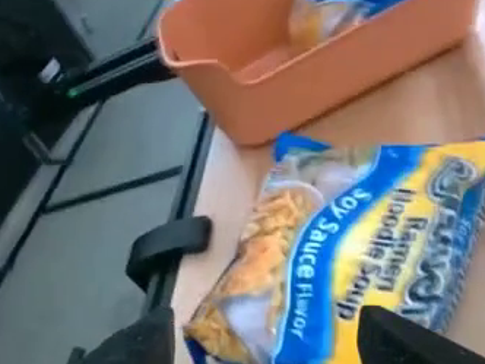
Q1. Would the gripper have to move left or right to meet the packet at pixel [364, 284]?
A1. Right.

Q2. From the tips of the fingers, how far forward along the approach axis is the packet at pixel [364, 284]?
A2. 7.1 cm.

